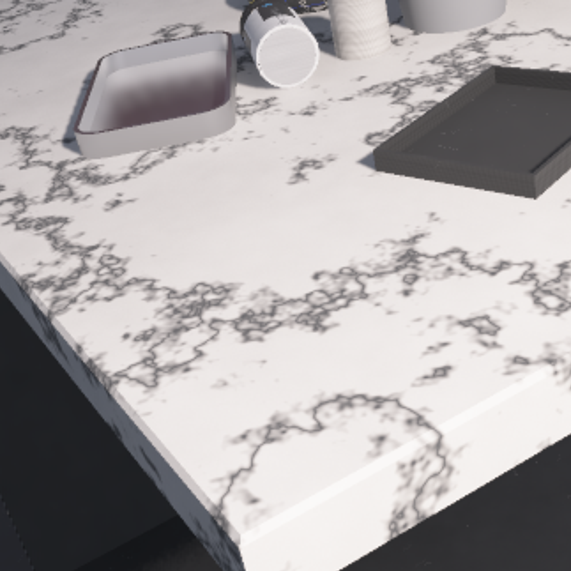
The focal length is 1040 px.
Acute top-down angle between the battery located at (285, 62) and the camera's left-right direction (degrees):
80
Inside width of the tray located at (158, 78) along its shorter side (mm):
74
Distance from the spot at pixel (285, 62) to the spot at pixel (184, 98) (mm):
58
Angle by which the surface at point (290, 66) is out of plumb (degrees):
0
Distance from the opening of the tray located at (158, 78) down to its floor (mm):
10
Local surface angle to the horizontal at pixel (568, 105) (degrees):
0
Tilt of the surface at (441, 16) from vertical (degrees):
7
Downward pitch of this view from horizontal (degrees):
30
